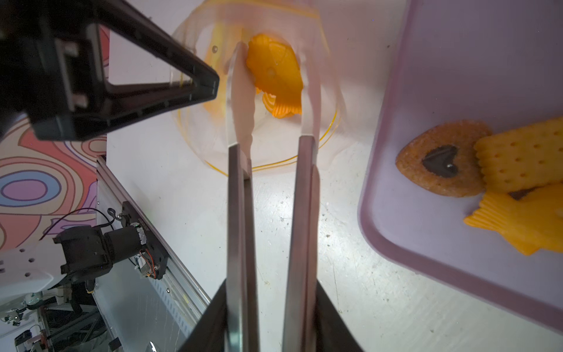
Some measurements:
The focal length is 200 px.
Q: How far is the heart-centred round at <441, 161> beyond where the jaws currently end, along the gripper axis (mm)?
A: 73 millimeters
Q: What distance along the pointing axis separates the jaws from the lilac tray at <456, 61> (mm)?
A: 100 millimeters
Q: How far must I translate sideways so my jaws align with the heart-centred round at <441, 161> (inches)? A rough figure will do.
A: right by 5 inches
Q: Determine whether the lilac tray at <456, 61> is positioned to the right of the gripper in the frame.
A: yes
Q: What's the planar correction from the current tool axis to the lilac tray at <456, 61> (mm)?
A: right by 131 millimeters and up by 93 millimeters
